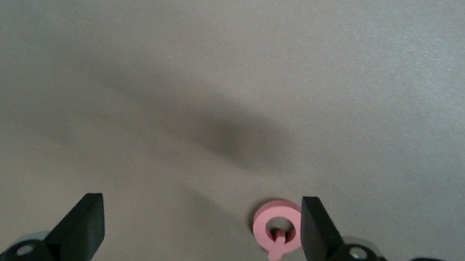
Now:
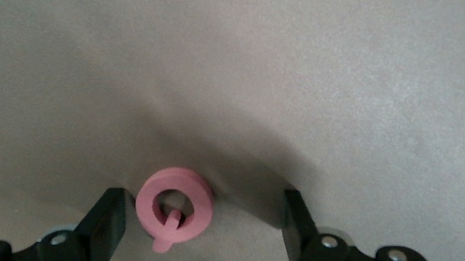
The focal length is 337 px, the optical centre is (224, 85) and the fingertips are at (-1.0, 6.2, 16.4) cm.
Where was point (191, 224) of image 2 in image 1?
[294, 239]
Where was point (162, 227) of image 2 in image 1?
[273, 243]
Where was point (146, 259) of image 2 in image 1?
out of view
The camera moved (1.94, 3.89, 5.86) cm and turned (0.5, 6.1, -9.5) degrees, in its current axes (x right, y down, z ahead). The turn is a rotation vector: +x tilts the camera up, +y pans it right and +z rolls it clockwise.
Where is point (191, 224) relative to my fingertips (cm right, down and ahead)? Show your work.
In image 1: (294, 239)
Lens distortion: small
With the camera's turn undone = (294, 239) rotated by (-0.5, -6.1, 9.5) degrees = (231, 247)
Disparity in x = 231 − 191 = 40 px
Pixels from centre = 231 − 224 = 7 px
Depth = (focal length × move right − pixels from centre × move ahead) ÷ disparity = (337 × 1.94 − 7 × 5.86) ÷ 40 = (653.78 − 41.02) ÷ 40 = 612.76 ÷ 40 = 15.3 cm
Right of the camera = (x − centre x) × depth ÷ focal length = (191 − 224) × 15.3 ÷ 337 = -1.5 cm
Down from the camera = (y − centre y) × depth ÷ focal length = (224 − 85) × 15.3 ÷ 337 = 6.3 cm
From the fingertips = (right, down, depth) − fingertips = (-1.5, 6.3, 15.3) − (-1.0, 6.2, 16.4) = (-0.5, 0.1, -1.1) cm
If I closed now, would that point be between the fingertips? yes
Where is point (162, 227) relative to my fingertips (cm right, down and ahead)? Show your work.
In image 1: (273, 243)
Lens distortion: small
With the camera's turn undone = (273, 243) rotated by (-0.5, -6.1, 9.5) degrees = (210, 249)
Disparity in x = 210 − 162 = 48 px
Pixels from centre = 210 − 224 = -14 px
Depth = (focal length × move right − pixels from centre × move ahead) ÷ disparity = (337 × 1.94 − (-14) × 5.86) ÷ 48 = (653.78 − (-82.04)) ÷ 48 = 735.82 ÷ 48 = 15.3 cm
Right of the camera = (x − centre x) × depth ÷ focal length = (162 − 224) × 15.3 ÷ 337 = -2.8 cm
Down from the camera = (y − centre y) × depth ÷ focal length = (227 − 85) × 15.3 ÷ 337 = 6.4 cm
From the fingertips = (right, down, depth) − fingertips = (-2.8, 6.4, 15.3) − (-1.0, 6.2, 16.4) = (-1.8, 0.2, -1.1) cm
If I closed now, would that point be between the fingertips? yes
